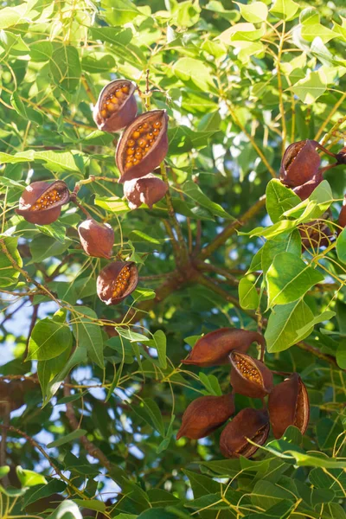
1. Are the camera and the green leaf at (290, 278) separated by more than 1.6 meters?
No.
2. Camera distance of the dried pod husk at (221, 346)? Give it in meters.
Approx. 0.850 meters.
3. Which is more close to camera, the seed row inside pod at (140, 143) or the point at (276, 295)?
The point at (276, 295).
4. How far from the cluster of seed pods at (244, 385) is the dried pod husk at (221, 346)? Give it in meters.
Approx. 0.038 meters.
5. Depth estimate for the cluster of seed pods at (244, 385), please. Give it in meters.
Approx. 0.832 meters.
